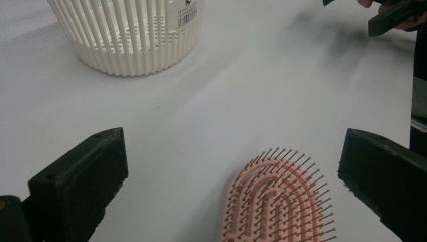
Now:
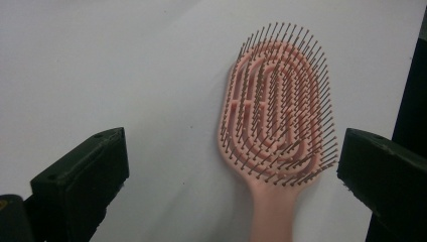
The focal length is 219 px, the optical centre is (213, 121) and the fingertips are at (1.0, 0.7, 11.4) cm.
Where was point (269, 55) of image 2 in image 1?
[269, 176]
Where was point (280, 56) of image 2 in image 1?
[280, 178]
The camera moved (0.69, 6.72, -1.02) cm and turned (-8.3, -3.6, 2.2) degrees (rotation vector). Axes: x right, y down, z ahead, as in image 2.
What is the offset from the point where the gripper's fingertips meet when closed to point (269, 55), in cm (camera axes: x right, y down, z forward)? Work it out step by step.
Match in image 1: (269, 176)
Lens distortion: small
Without the rotation = (269, 176) rotated by (8.3, 3.6, -2.2) degrees = (284, 142)
Disparity in y = 142 - 55 = 87 px
Pixels from centre = 142 - 121 = 21 px
Depth = (focal length × move down - pixels from centre × move ahead) / disparity = (219 × 6.72 - 21 × (-1.02)) / 87 = (1471.68 - (-21.42)) / 87 = 1493.1 / 87 = 17.2 cm
Right of the camera = (x - centre x) × depth / focal length = (269 - 213) × 17.2 / 219 = 4.4 cm
Down from the camera = (y - centre y) × depth / focal length = (55 - 121) × 17.2 / 219 = -5.2 cm
Offset = (right, down, depth) - fingertips = (4.4, -5.2, 17.2) - (1.0, 0.7, 11.4) = (3.4, -5.9, 5.8) cm
Between the fingers? no
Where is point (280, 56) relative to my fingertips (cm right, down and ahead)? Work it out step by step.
Match in image 1: (280, 178)
Lens distortion: small
Without the rotation = (280, 178) rotated by (8.3, 3.6, -2.2) degrees = (295, 143)
Disparity in y = 143 - 56 = 87 px
Pixels from centre = 143 - 121 = 22 px
Depth = (focal length × move down - pixels from centre × move ahead) / disparity = (219 × 6.72 - 22 × (-1.02)) / 87 = (1471.68 - (-22.44)) / 87 = 1494.12 / 87 = 17.2 cm
Right of the camera = (x - centre x) × depth / focal length = (280 - 213) × 17.2 / 219 = 5.3 cm
Down from the camera = (y - centre y) × depth / focal length = (56 - 121) × 17.2 / 219 = -5.1 cm
Offset = (right, down, depth) - fingertips = (5.3, -5.1, 17.2) - (1.0, 0.7, 11.4) = (4.3, -5.8, 5.8) cm
Between the fingers? no
